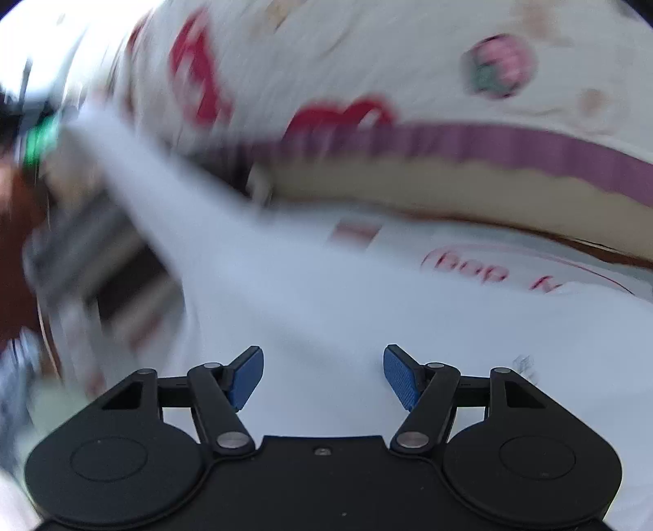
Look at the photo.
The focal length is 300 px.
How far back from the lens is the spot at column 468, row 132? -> 29.7 centimeters
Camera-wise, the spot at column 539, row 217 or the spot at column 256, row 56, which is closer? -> The spot at column 539, row 217
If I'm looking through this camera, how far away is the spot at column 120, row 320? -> 35.9 centimeters
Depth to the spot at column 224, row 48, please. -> 38.4 centimeters
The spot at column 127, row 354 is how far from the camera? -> 35.6 centimeters
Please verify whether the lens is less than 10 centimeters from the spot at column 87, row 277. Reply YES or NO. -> NO
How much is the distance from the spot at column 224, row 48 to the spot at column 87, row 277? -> 42.8 centimeters
